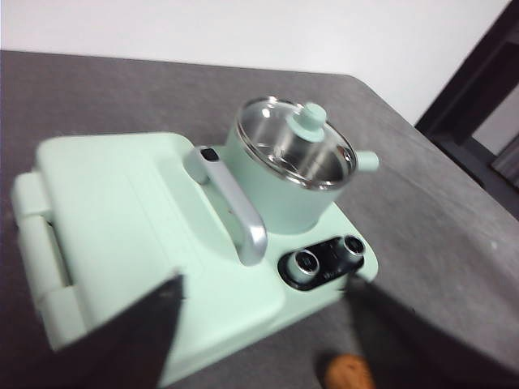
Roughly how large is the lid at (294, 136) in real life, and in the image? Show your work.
Actual size ≈ 15.0 cm
Edge pixels: (246, 103), (348, 175)
Size in the image = √((348 − 246)² + (175 − 103)²) = 125 px
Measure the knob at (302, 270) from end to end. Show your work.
Actual size ≈ 3.6 cm
Edge pixels: (302, 250), (302, 283)
Size in the image = 283 − 250 = 33 px
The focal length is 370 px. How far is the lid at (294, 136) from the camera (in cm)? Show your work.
Depth = focal length × actual size ÷ size in the image = 370 × 15.0 ÷ 125 = 44.4 cm
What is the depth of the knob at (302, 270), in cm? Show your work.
Depth = focal length × actual size ÷ size in the image = 370 × 3.6 ÷ 33 = 40.4 cm
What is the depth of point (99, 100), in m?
0.57
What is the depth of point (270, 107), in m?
0.47
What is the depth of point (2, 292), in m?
0.34
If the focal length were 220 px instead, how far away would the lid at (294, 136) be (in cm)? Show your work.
Depth = focal length × actual size ÷ size in the image = 220 × 15.0 ÷ 125 = 26.4 cm
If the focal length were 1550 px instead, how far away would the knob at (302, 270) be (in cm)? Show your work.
Depth = focal length × actual size ÷ size in the image = 1550 × 3.6 ÷ 33 = 169.1 cm
